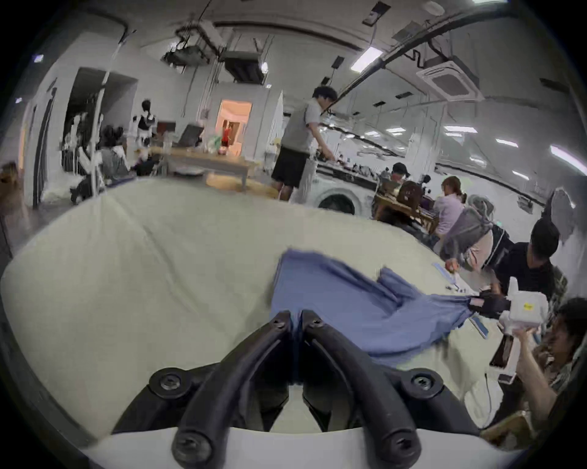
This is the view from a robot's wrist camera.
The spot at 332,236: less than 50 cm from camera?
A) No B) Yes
A)
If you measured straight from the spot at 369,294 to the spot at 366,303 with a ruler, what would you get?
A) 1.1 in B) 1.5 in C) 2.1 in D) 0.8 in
B)
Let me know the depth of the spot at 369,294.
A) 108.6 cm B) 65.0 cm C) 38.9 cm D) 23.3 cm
C)
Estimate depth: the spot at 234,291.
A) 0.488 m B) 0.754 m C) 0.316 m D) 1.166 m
C)
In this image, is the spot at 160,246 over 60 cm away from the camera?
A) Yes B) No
B)
